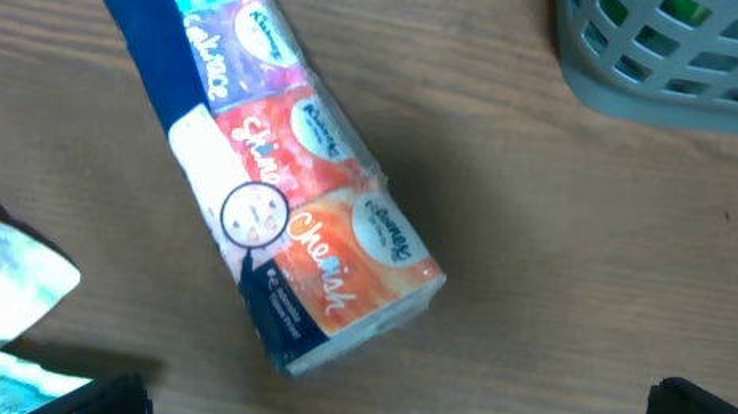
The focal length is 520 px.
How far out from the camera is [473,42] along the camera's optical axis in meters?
0.321

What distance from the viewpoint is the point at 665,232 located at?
0.919 feet

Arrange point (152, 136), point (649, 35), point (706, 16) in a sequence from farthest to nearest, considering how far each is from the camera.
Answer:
point (152, 136), point (649, 35), point (706, 16)

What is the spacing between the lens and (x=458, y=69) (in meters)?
0.312

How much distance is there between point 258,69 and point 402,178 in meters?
0.094

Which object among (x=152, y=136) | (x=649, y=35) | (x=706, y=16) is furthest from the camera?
(x=152, y=136)

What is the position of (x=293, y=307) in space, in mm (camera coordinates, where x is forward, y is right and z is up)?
(196, -28, -38)

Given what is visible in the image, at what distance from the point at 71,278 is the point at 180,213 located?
0.056 m

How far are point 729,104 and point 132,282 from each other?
33.7 cm

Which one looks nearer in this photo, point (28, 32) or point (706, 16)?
point (706, 16)

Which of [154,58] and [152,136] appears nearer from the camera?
[154,58]

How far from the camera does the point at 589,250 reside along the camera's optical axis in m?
0.273

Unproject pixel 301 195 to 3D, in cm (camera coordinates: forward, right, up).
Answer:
(21.0, -2.6, 0.4)

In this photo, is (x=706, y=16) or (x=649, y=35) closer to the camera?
(x=706, y=16)

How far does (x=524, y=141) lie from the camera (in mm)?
296

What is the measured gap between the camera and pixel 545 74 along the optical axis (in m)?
0.316

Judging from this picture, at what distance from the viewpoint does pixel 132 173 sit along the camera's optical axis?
27.2cm

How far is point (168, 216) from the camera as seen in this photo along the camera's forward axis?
0.866 feet

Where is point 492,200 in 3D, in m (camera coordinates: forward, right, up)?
(0.280, 0.067, 0.003)

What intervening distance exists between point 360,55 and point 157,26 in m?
0.116

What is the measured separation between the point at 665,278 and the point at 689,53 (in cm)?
11.7

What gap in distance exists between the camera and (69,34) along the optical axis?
301 mm

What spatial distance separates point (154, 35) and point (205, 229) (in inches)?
3.62
